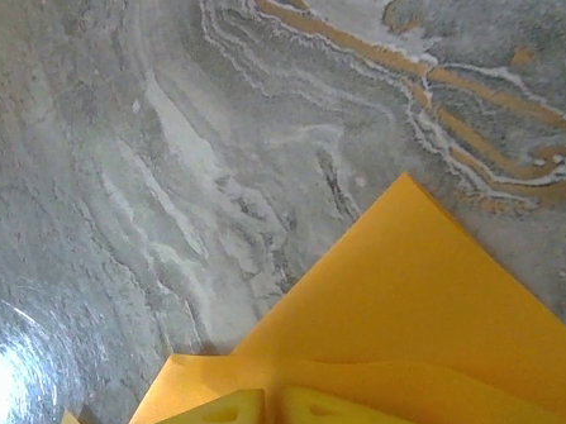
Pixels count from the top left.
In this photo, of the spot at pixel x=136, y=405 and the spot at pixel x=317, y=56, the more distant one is the spot at pixel x=136, y=405.
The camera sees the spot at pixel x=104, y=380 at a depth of 12 cm.
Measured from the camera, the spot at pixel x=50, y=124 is 12 cm away.
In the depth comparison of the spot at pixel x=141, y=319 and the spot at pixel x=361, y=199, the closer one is the spot at pixel x=361, y=199.
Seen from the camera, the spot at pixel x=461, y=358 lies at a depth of 7 cm.
